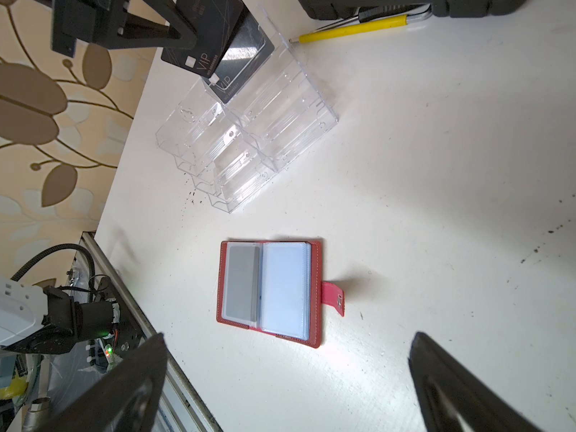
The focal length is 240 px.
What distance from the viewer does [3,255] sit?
58.4 centimetres

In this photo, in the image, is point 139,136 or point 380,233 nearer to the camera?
point 380,233

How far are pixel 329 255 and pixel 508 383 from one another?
15.8 cm

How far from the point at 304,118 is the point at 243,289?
0.215 meters

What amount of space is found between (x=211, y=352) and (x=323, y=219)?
23.1 centimetres

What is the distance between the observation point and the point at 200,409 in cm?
32.8

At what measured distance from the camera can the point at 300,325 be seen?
0.265 metres

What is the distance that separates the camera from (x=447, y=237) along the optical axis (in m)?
0.207

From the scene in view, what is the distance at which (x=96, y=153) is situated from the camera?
2.116ft

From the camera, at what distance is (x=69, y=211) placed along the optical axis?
2.127ft

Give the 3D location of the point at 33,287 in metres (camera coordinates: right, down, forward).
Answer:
(-0.409, 0.107, 0.384)

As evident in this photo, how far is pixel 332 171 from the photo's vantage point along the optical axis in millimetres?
272

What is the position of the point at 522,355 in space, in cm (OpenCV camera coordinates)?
(16.5, 9.2, 17.5)

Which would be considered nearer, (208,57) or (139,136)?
(208,57)

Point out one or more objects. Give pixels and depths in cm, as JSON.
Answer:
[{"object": "held VIP card", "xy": [210, 34], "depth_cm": 24.6}, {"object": "stowed VIP card", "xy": [244, 56], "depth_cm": 25.9}]

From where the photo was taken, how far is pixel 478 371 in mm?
186

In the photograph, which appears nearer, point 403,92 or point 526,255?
point 526,255

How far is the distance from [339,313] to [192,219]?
269 millimetres
